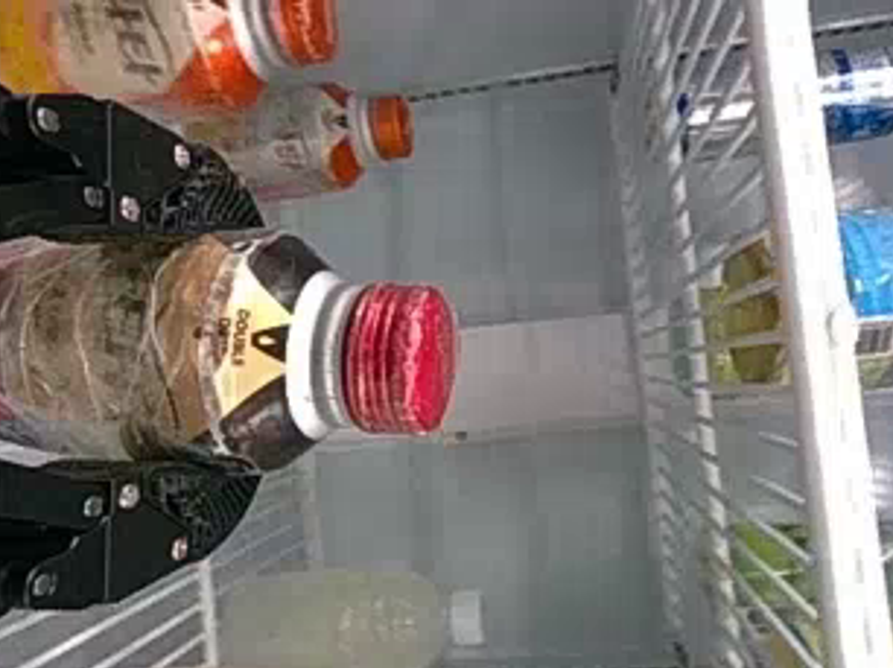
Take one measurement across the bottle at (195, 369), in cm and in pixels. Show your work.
Actual size ~ 5.1 cm
Endpoints: (195, 240), (195, 453)
Size in pixels = 453 - 240 = 213 px
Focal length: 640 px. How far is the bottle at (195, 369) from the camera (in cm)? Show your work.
Distance = focal length * actual size / size in pixels = 640 * 5.1 / 213 = 15.3 cm
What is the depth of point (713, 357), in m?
0.316
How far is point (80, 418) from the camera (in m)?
0.155
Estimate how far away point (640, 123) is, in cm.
41.8
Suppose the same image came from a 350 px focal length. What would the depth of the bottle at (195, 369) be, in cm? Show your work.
Distance = focal length * actual size / size in pixels = 350 * 5.1 / 213 = 8.4 cm
